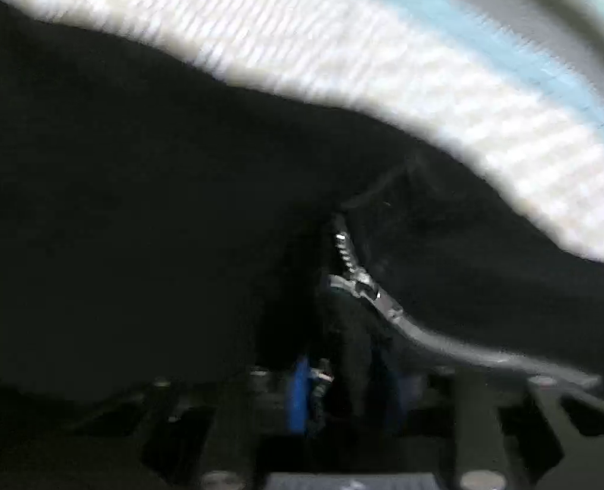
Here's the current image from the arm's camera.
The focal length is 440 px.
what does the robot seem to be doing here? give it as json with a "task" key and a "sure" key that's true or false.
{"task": "handling a piece of dark clothing or cloth, maybe to pick it up or fold it", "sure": false}
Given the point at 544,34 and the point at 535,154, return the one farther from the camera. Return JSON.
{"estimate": "point at 544,34"}
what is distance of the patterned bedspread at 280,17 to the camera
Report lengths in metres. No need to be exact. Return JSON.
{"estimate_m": 0.27}
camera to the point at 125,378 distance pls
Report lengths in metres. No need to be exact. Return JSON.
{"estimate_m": 0.14}
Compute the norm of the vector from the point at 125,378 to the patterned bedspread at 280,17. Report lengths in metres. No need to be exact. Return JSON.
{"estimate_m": 0.24}
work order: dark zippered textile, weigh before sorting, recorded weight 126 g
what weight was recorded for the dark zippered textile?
126 g
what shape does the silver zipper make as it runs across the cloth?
a bent, curving line
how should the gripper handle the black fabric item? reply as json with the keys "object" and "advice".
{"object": "black fabric item", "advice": "pinch a fold of the cloth and lift slowly, keeping the fingers from snagging on the metal teeth"}
